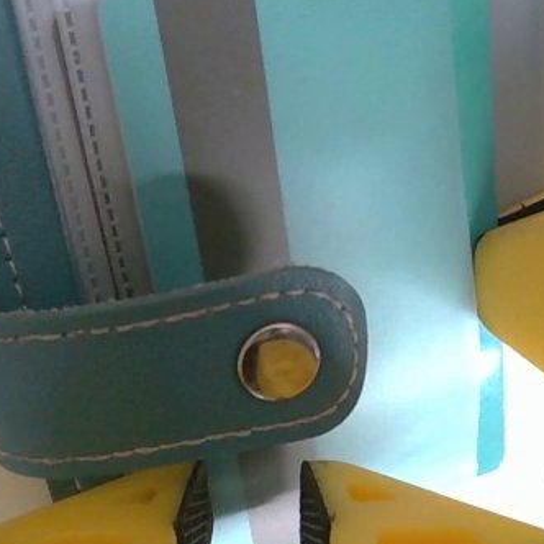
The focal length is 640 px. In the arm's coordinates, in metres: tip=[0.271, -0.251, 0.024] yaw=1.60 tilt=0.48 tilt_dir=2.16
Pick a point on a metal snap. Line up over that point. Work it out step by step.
Metal snap: at (279, 361)
Where the gripper would land: (255, 488)
Offset right in the image ≈ -0.004 m
Offset up in the image ≈ 0.026 m
Image right, in the arm's axes = (cos(yaw), sin(yaw)) = (cos(1.60), sin(1.60)) = (-0.029, 1.000)
Image up, in the arm's axes = (-sin(yaw), cos(yaw)) = (-1.000, -0.029)
Move = offset right * image right + offset up * image up = -0.004 * (-0.029, 1.000) + 0.026 * (-1.000, -0.029) = (-0.026, -0.005) m
New position = tip + move = (0.271, -0.251) + (-0.026, -0.005) = (0.245, -0.256) m
Length of the move = sqrt((-0.026)^2 + (-0.005)^2) = 0.026 m
Lined up before the move (within 0.02 m)? 0.026 >= 0.02, so no
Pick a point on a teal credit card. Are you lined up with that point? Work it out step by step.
Teal credit card: at (369, 156)
Where the gripper would land: (255, 488)
Offset right in the image ≈ 0.016 m
Offset up in the image ≈ 0.049 m
Image right, in the arm's axes = (cos(yaw), sin(yaw)) = (cos(1.60), sin(1.60)) = (-0.029, 1.000)
Image up, in the arm's axes = (-sin(yaw), cos(yaw)) = (-1.000, -0.029)
Move = offset right * image right + offset up * image up = 0.016 * (-0.029, 1.000) + 0.049 * (-1.000, -0.029) = (-0.049, 0.015) m
New position = tip + move = (0.271, -0.251) + (-0.049, 0.015) = (0.222, -0.236) m
Length of the move = sqrt((-0.049)^2 + 0.015^2) = 0.051 m
Lined up (within 0.02 m)? 0.051 >= 0.02, so no
